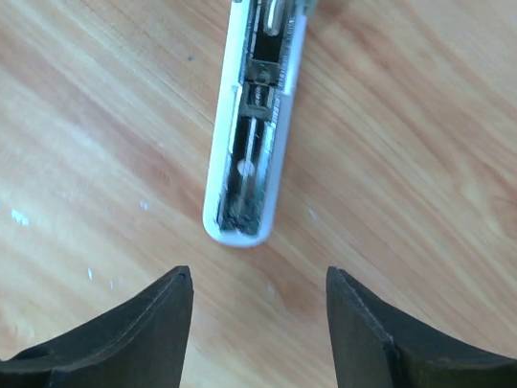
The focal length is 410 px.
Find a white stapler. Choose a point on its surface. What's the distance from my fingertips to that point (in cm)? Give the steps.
Where the fingertips would meet: at (243, 277), depth ≈ 14.9 cm
White stapler: at (268, 21), depth ≈ 13.9 cm
Ahead = object depth − fingertip depth = 13.9 − 14.9 = -1.0 cm
Right of the fingertips ≈ 0.9 cm
Down from the fingertips ≈ -8.8 cm
Straight-line distance = √(ahead² + right² + down²) = √((-1.0)² + 0.9² + (-8.8)²) = 8.9 cm
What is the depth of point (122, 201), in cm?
17.9
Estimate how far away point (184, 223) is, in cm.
18.3
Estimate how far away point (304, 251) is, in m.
0.190
